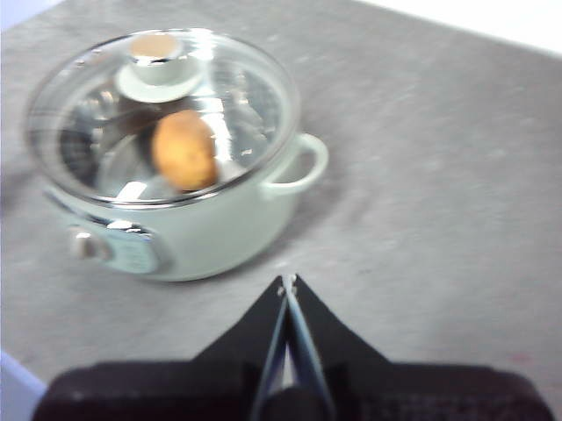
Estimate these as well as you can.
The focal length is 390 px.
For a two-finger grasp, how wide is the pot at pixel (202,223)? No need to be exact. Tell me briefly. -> The width of the pot at pixel (202,223) is 9 in.
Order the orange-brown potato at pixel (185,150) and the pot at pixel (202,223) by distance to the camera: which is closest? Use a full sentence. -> The nearer to the camera, of the orange-brown potato at pixel (185,150) and the pot at pixel (202,223), is the pot.
